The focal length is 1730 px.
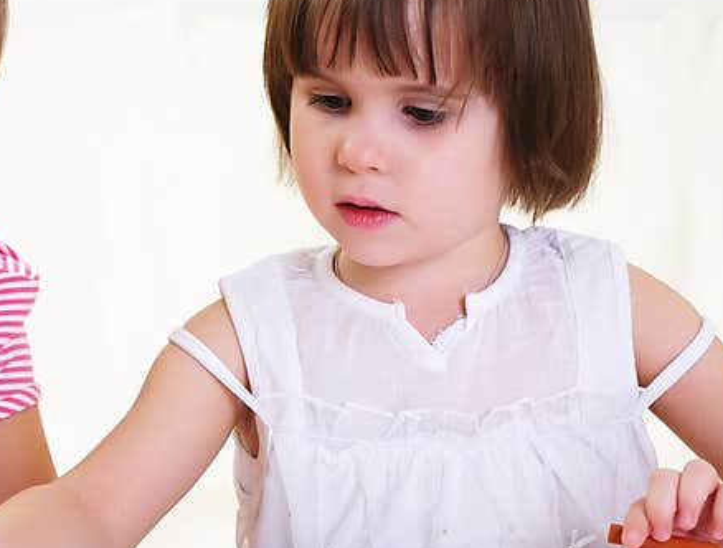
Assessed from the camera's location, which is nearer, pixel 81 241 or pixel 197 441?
pixel 197 441

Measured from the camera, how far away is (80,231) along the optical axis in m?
1.79

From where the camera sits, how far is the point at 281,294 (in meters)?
1.04

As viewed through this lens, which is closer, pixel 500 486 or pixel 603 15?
pixel 500 486

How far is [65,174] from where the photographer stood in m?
1.82

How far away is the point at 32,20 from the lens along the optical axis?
7.09ft

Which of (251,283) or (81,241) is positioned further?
(81,241)

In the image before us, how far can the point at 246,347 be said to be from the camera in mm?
1011

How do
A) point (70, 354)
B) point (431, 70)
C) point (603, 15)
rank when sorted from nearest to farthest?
point (431, 70), point (70, 354), point (603, 15)

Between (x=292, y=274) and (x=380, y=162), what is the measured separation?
15cm

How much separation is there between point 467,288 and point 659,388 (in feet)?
0.42

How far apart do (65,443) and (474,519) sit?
2.41 ft

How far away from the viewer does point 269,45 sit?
1023mm

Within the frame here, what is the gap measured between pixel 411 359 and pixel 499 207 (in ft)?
0.36

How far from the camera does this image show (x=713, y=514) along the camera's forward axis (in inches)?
32.1

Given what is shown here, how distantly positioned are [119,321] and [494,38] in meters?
0.86

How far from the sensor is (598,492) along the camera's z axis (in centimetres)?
102

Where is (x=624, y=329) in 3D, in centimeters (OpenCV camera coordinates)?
(16, 3, 104)

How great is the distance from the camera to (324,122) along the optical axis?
96cm

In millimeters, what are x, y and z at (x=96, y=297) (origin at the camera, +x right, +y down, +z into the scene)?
(-271, 24, 1767)

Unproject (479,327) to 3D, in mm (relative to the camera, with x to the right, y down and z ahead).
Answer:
(70, 32, 1035)

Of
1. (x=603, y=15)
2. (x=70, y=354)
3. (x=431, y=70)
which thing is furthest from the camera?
(x=603, y=15)

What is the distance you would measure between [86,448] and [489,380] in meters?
0.70
